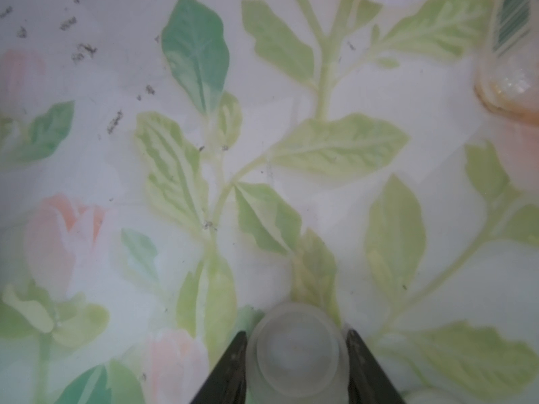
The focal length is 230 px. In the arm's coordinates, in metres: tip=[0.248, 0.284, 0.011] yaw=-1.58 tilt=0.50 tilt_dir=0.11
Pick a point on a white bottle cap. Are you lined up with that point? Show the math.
White bottle cap: pixel (295, 352)
Where the gripper would land: (297, 340)
Gap right in the image ~ -0.001 m
Gap up in the image ~ -0.003 m
Image right, in the arm's axes = (cos(yaw), sin(yaw)) = (cos(-1.58), sin(-1.58)) = (-0.009, -1.000)
Image up, in the arm's axes = (-sin(yaw), cos(yaw)) = (1.000, -0.009)
Move = gap right * image right + gap up * image up = -0.001 * (-0.009, -1.000) + (-0.003) * (1.000, -0.009) = (-0.003, 0.001) m
Goal = tip + move = (0.248, 0.284) + (-0.003, 0.001) = (0.245, 0.285) m
Distance to move = sqrt((-0.003)**2 + 0.001**2) = 0.003 m
Lined up (within 0.02 m)? 0.003 < 0.02, so yes
